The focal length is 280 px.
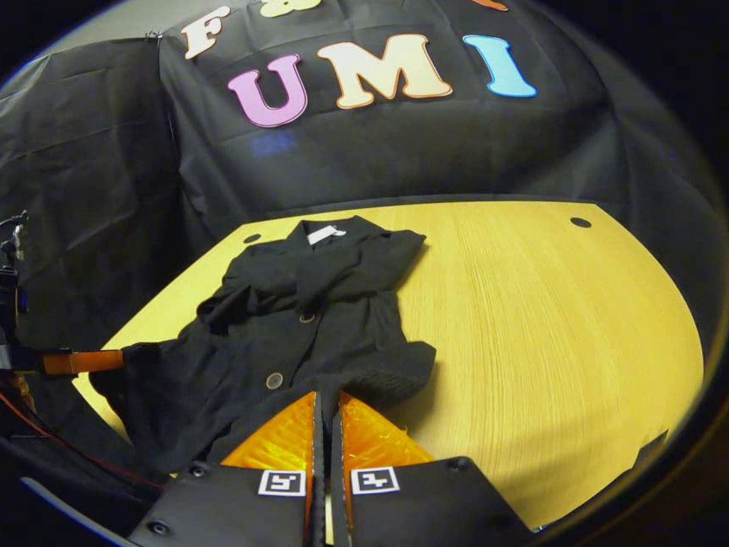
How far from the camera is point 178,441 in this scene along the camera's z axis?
186 millimetres

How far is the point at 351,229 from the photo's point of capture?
62.2 cm

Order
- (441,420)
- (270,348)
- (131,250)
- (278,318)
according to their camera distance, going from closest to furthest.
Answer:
(441,420)
(270,348)
(278,318)
(131,250)

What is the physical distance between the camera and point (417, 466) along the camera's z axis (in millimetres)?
66

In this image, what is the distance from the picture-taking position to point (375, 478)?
0.060 m

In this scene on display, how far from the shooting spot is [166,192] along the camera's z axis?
839mm

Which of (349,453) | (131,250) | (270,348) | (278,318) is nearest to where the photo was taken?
(349,453)

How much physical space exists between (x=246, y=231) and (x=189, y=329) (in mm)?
543

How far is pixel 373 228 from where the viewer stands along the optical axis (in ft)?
1.908

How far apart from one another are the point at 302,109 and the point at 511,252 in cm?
79.2

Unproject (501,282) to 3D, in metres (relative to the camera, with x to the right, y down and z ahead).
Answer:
(0.198, 0.010, 0.365)

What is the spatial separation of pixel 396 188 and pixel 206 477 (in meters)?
0.932

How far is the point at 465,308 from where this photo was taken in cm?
33.1

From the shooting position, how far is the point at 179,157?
0.883 metres

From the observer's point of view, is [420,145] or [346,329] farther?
[420,145]

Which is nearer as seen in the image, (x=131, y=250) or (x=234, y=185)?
(x=131, y=250)

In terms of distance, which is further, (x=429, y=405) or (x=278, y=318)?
(x=278, y=318)

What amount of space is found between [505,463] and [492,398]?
0.247 ft

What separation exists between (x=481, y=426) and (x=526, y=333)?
137 mm

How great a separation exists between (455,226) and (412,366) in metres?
0.422

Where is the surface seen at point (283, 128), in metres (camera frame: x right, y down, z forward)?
(-0.250, -0.577, 0.811)

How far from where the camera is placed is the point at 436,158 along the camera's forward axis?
2.591 feet

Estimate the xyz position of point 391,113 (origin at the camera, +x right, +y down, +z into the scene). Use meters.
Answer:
(0.105, -0.562, 0.727)
